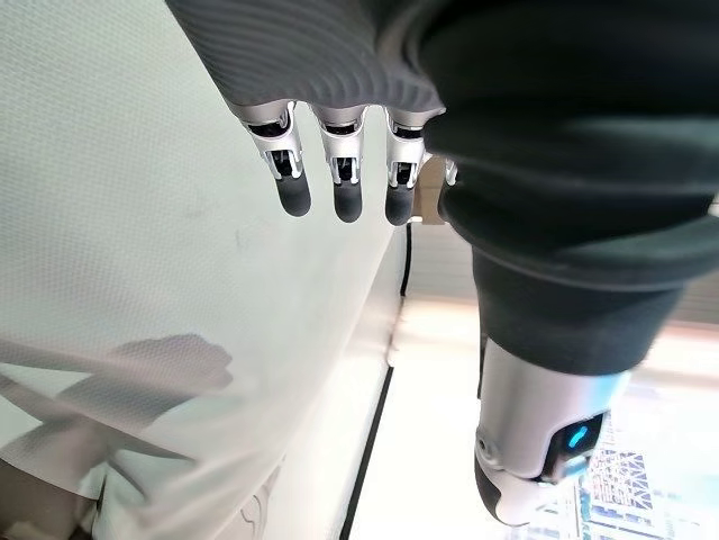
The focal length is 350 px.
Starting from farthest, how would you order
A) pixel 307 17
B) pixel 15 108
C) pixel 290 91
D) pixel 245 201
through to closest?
pixel 245 201 > pixel 15 108 > pixel 290 91 > pixel 307 17

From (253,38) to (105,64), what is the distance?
0.569ft

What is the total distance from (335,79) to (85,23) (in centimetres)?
18.1

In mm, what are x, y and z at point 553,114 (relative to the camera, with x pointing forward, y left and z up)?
(46, -23, 23)

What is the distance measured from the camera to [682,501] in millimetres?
1232

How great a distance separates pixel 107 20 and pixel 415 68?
20.4 centimetres

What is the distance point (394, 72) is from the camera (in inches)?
2.75

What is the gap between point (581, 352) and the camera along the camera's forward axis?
0.060 meters

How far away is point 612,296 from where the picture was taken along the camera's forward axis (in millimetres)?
54

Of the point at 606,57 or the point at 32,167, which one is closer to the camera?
the point at 606,57

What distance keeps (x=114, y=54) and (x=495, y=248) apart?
232 mm

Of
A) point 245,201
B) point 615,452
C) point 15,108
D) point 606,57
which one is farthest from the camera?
point 615,452

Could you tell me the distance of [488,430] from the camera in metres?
0.080

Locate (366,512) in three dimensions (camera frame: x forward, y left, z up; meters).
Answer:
(1.915, 0.032, -1.184)

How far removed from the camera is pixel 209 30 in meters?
0.070

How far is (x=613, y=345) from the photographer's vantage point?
5.9cm

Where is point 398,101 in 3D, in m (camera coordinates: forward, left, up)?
(0.082, -0.006, 0.044)

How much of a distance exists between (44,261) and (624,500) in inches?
66.15

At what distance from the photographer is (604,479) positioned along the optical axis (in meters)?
1.306

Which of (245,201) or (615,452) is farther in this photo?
(615,452)

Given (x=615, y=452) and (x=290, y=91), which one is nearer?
(x=290, y=91)

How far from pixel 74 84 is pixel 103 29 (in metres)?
0.031

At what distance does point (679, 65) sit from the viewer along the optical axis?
0.129 feet
